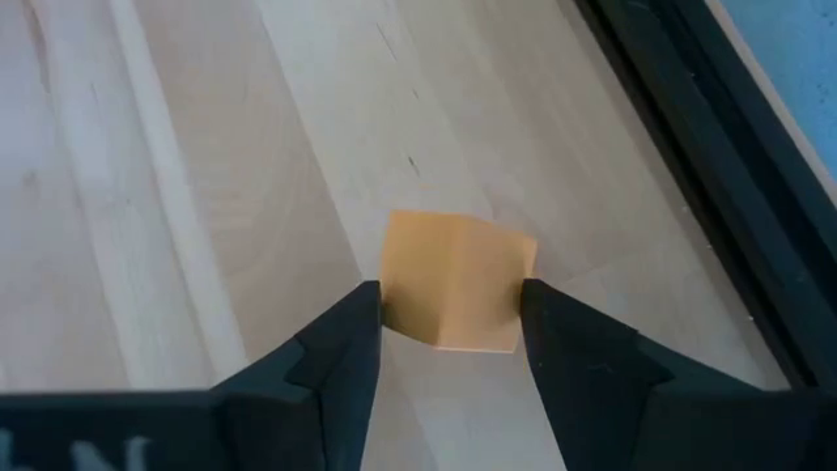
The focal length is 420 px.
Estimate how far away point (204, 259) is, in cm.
14.4
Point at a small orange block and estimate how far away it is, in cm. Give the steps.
Position in the image: (455, 283)
Opposite edges: (382, 267), (519, 295)
Apparent size = √((519 − 382)² + (295 − 267)²) = 140 px
Actual size ≈ 3.6 cm
Depth = focal length × actual size / apparent size = 420 × 3.6 / 140 = 10.8 cm
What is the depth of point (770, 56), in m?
0.112
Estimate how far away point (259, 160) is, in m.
0.144
